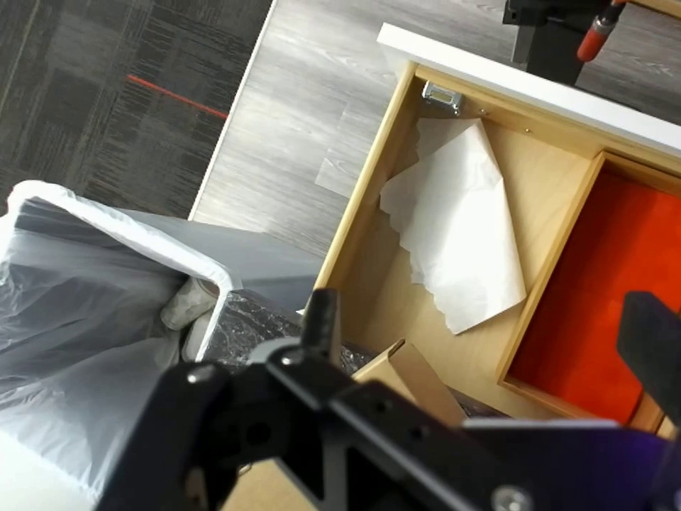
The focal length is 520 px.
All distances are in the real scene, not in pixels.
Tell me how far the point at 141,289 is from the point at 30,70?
101.7cm

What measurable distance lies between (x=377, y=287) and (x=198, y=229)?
51.8 cm

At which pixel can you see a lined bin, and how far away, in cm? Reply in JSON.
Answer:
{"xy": [89, 284], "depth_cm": 93.8}

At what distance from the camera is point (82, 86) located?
1613mm

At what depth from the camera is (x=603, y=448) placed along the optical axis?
0.088 meters

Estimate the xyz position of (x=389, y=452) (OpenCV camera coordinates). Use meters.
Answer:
(0.008, 0.031, 0.081)

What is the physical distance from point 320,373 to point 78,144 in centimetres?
173.4

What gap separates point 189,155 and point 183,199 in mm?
123

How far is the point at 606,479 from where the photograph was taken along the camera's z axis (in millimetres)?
81

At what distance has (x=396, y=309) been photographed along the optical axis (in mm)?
615

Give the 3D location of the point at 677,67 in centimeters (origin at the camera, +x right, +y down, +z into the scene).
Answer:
(74.3, -41.6, 109.4)

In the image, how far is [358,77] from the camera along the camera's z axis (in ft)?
4.460

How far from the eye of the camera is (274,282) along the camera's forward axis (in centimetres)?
84.0

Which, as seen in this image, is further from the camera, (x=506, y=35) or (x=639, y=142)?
(x=506, y=35)

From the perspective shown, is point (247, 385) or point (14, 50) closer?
point (247, 385)

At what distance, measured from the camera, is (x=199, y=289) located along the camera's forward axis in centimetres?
116.2

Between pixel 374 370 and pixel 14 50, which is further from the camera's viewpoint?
pixel 14 50

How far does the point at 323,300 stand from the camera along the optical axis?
147 millimetres
